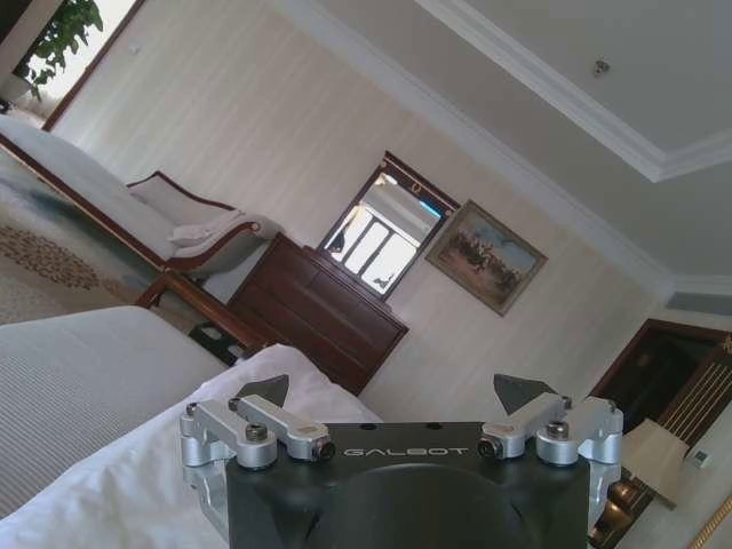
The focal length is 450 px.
Of point (370, 399) and point (645, 530), the one with the larger depth is point (370, 399).
By my estimate, point (195, 267) is 288 cm from the camera.
The z-distance from the camera to point (319, 389) is 149 cm.
Relative to the camera, point (525, 257) sits at a depth of 358 cm.
Point (668, 260) appears at a camera distance of 338 cm.
